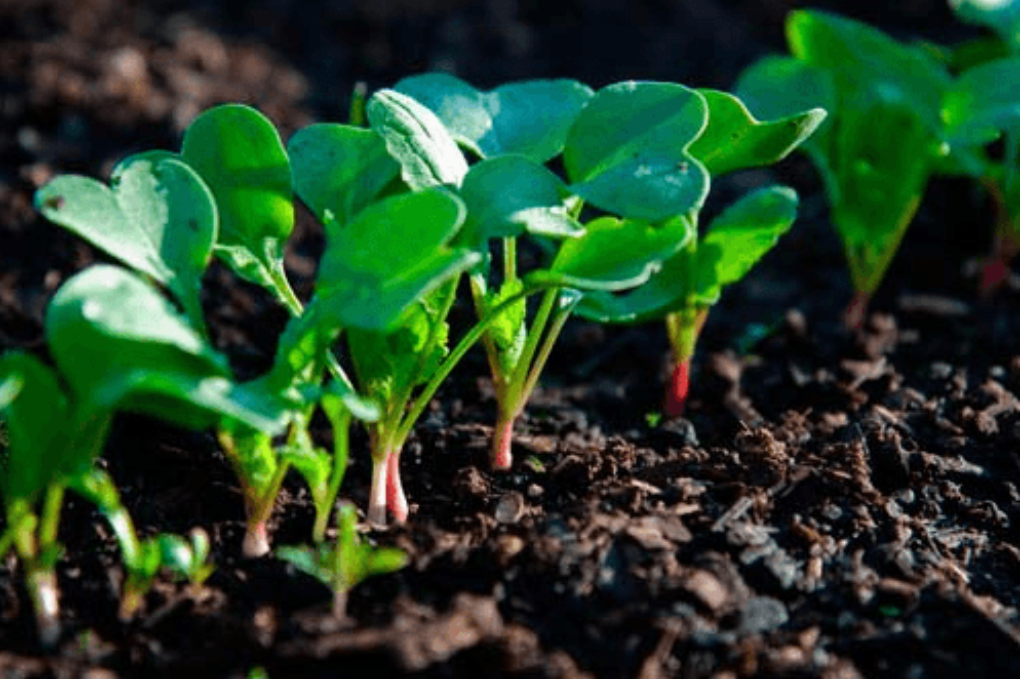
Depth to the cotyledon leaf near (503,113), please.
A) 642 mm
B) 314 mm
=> B) 314 mm
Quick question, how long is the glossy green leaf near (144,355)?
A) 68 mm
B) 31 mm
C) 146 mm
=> B) 31 mm
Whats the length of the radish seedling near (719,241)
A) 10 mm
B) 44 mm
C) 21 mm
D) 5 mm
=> B) 44 mm
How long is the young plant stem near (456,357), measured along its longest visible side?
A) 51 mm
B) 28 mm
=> B) 28 mm
